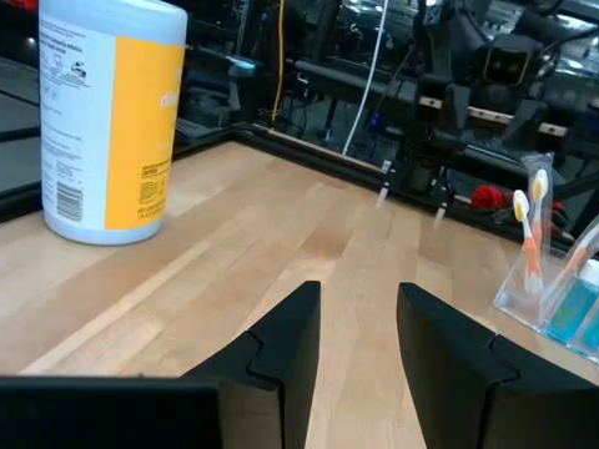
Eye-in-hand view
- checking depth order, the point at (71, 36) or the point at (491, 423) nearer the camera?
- the point at (491, 423)
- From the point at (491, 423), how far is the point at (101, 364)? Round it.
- 27 centimeters
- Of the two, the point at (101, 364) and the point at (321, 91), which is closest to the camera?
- the point at (101, 364)
